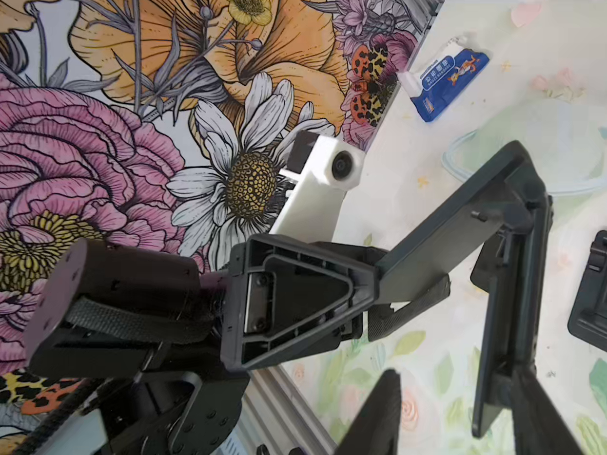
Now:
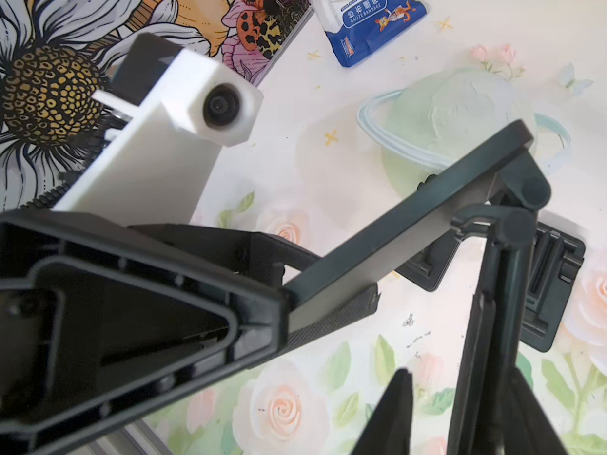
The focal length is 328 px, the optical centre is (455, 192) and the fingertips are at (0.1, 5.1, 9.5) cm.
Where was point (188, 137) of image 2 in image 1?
[326, 188]
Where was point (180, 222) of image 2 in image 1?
[326, 240]
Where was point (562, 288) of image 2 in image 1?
out of view
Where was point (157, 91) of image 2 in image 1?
[308, 164]
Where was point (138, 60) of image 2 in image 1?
[297, 147]
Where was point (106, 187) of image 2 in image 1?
[289, 222]
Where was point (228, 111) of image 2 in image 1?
[346, 167]
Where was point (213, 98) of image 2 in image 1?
[337, 161]
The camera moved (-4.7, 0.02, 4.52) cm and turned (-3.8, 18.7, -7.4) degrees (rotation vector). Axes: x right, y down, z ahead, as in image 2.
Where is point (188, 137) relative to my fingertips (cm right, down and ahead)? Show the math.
Match in image 1: (326, 188)
Lens distortion: small
With the camera's turn undone = (326, 188) rotated by (3.8, -18.7, 7.4) degrees = (181, 134)
Shift in x = 181 − 188 = -7 px, too small to triangulate
Estimated depth ≈ 14.9 cm
Right of the camera ≈ -12.1 cm
Down from the camera ≈ -2.3 cm
From the fingertips = (right, down, depth) − fingertips = (-12.1, -2.3, 14.9) − (0.1, 5.1, 9.5) = (-12.2, -7.4, 5.4) cm
Between the fingers? no
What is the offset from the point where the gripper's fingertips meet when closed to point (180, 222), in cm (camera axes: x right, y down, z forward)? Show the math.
Match in image 1: (326, 240)
Lens distortion: small, but non-square pixels can throw off triangulation
Estimated depth ≈ 15.8 cm
Right of the camera ≈ -13.3 cm
Down from the camera ≈ 1.3 cm
From the fingertips = (right, down, depth) − fingertips = (-13.3, 1.3, 15.8) − (0.1, 5.1, 9.5) = (-13.4, -3.8, 6.3) cm
Between the fingers? no
